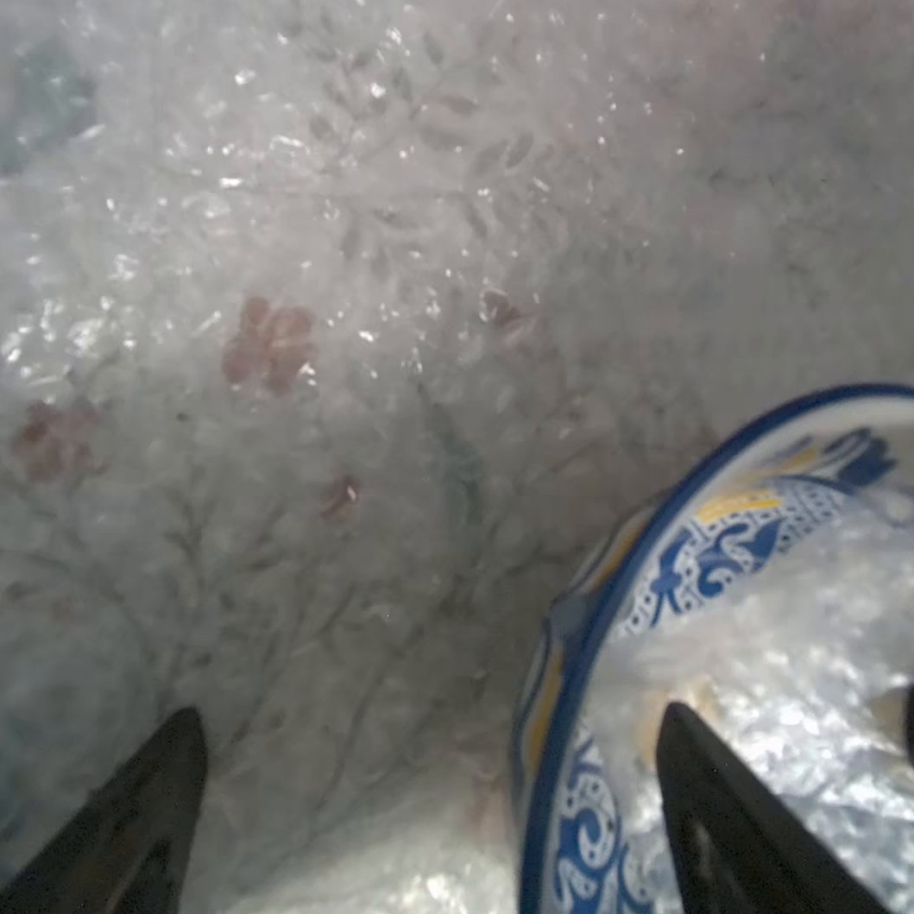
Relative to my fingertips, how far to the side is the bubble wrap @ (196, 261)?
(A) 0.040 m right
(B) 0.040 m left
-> B
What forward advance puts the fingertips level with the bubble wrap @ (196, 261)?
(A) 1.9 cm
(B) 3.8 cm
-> B
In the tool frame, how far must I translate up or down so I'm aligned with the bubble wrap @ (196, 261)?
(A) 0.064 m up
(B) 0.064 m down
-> A
